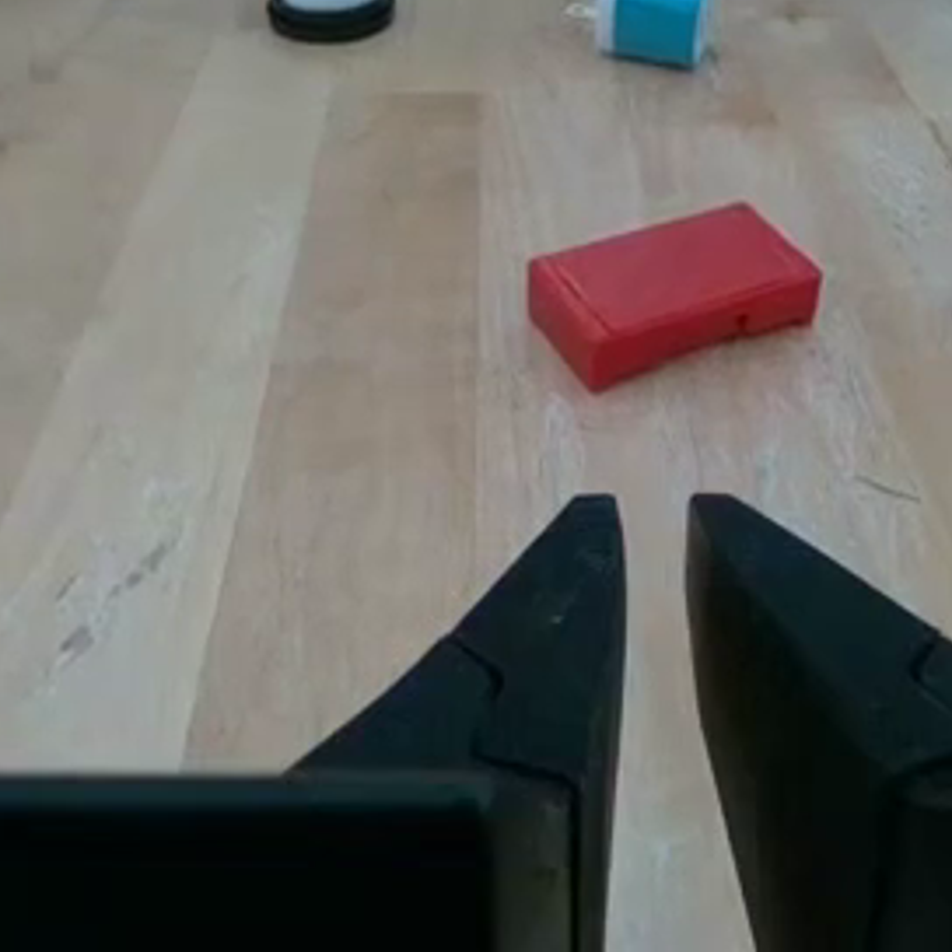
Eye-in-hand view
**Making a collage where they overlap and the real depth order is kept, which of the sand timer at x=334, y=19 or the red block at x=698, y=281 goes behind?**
the sand timer

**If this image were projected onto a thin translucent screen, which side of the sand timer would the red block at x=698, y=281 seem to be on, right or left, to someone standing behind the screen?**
left

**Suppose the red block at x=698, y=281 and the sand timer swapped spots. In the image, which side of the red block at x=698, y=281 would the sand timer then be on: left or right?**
right

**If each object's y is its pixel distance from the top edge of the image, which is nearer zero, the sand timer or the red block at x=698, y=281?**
the sand timer

